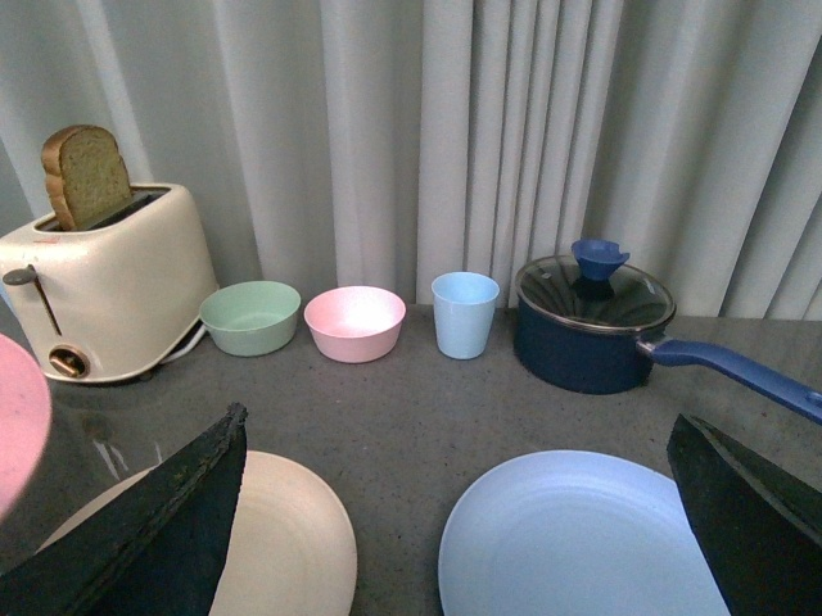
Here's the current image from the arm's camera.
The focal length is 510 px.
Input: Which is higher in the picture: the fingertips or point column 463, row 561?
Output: The fingertips
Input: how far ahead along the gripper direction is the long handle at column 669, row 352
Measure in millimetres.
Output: Roughly 320 mm
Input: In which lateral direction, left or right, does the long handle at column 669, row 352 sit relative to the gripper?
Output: Right
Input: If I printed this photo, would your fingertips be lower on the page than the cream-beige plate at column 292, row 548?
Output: No
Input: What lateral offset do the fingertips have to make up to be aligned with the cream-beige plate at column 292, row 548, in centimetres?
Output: 9.5 cm to the left
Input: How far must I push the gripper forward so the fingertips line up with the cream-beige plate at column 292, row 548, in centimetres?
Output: Roughly 15.7 cm
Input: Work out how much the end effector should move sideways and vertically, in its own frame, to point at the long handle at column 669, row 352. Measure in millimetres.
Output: 233 mm to the right, 200 mm down
